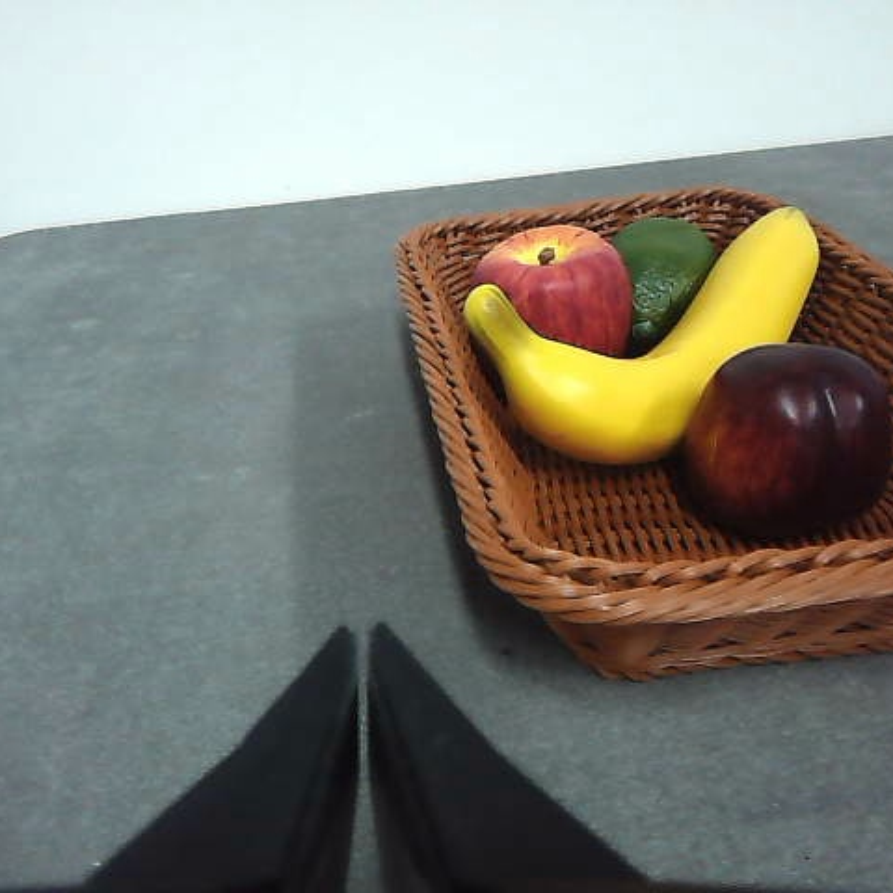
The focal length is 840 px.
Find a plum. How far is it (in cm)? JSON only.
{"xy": [789, 436], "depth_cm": 26.0}
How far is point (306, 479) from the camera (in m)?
0.364
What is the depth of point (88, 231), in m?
0.693
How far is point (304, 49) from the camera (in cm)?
64.1
